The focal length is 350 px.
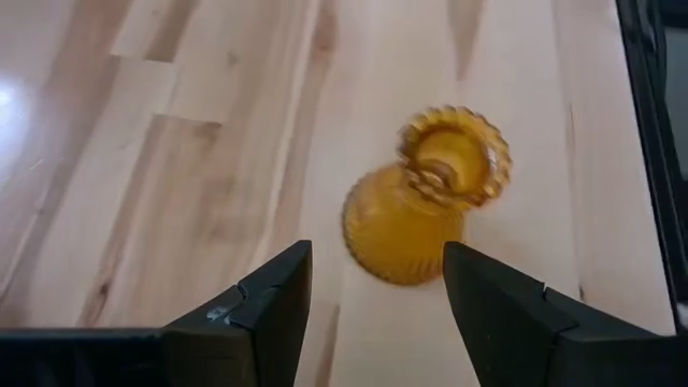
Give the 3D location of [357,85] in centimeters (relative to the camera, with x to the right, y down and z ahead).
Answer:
(0.7, -7.6, 23.6)

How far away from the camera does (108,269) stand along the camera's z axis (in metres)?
0.184

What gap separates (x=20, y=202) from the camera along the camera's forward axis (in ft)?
0.629

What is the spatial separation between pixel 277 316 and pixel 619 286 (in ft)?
0.742

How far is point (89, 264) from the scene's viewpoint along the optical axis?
18.4cm

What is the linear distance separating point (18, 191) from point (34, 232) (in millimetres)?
27

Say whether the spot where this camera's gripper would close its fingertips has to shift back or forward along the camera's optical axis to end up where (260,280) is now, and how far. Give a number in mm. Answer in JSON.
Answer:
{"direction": "back", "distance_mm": 34}

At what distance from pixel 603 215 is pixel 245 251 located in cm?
22.3

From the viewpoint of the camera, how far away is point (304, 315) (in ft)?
0.304

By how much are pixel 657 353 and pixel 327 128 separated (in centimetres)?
20.0

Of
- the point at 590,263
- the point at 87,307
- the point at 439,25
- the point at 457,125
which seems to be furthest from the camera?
the point at 439,25

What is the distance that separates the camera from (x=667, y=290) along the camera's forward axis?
0.207 metres

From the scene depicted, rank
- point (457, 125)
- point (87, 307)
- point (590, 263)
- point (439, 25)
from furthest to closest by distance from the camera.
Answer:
point (439, 25) → point (590, 263) → point (87, 307) → point (457, 125)

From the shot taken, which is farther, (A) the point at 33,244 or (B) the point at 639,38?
(B) the point at 639,38

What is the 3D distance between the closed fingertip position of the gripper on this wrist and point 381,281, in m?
0.090

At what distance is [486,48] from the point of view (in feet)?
0.844

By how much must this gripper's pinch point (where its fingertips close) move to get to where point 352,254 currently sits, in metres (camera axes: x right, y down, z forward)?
(-0.007, 0.013, 0.087)

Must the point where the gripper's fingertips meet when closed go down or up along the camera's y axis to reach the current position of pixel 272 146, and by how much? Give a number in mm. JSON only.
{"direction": "up", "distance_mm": 50}

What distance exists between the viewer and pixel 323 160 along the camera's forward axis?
21.6 cm

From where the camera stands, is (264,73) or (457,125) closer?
(457,125)

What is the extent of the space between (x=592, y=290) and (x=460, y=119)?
0.156 m

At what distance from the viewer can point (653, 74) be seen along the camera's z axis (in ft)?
0.840

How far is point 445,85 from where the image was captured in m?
0.243

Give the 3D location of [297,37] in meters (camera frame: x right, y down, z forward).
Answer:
(-0.035, -0.113, 0.245)

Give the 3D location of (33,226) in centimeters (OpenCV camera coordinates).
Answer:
(-17.1, 1.6, 18.8)

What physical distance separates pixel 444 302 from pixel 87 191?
0.695 feet

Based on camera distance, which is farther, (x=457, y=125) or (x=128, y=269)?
(x=128, y=269)
